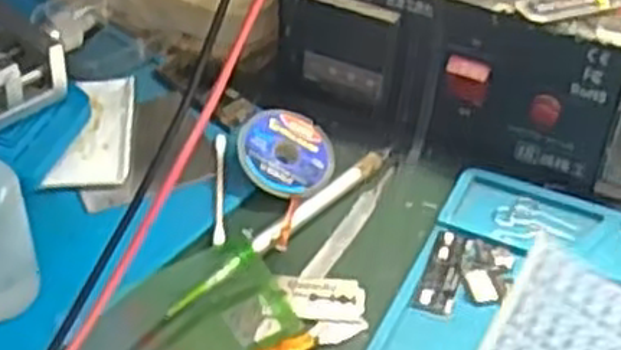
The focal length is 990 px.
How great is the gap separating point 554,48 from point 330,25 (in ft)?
0.34

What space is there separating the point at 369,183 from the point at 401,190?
0.049 feet

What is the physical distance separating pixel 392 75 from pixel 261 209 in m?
0.09

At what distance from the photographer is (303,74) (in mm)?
479

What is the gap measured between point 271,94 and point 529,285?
261 millimetres

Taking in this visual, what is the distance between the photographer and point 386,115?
466mm

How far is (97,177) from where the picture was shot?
1.491 ft

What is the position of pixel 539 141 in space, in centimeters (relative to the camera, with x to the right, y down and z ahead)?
(10.2, -1.5, 44.3)

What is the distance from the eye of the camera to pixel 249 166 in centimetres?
44.5

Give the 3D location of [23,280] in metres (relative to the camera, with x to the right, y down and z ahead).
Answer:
(-0.116, 0.043, 0.397)

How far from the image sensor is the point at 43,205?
1.451 feet

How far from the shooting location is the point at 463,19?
42.5 centimetres

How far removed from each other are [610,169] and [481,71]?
0.07 meters

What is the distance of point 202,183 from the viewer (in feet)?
1.47

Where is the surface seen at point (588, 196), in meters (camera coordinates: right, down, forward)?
(0.125, 0.010, 0.447)

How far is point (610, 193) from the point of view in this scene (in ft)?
1.47

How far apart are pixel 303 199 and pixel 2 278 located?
5.26 inches

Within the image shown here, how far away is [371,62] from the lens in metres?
0.45
